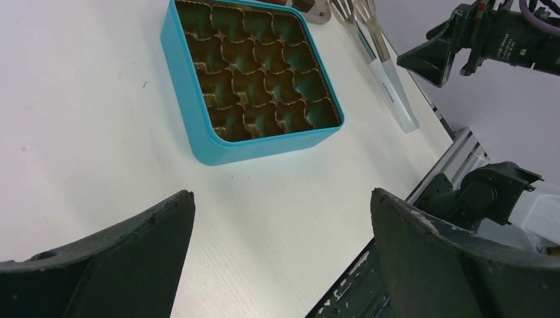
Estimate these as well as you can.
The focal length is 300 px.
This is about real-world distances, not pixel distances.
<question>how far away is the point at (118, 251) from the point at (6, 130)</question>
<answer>257 mm</answer>
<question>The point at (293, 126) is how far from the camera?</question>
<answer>370 mm</answer>
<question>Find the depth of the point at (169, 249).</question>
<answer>116 mm</answer>
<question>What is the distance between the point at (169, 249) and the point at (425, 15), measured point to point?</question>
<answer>717 mm</answer>
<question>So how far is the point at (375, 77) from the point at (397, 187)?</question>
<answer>212 mm</answer>
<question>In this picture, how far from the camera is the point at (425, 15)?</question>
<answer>638 mm</answer>
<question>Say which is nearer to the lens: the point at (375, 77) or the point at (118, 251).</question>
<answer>the point at (118, 251)</answer>
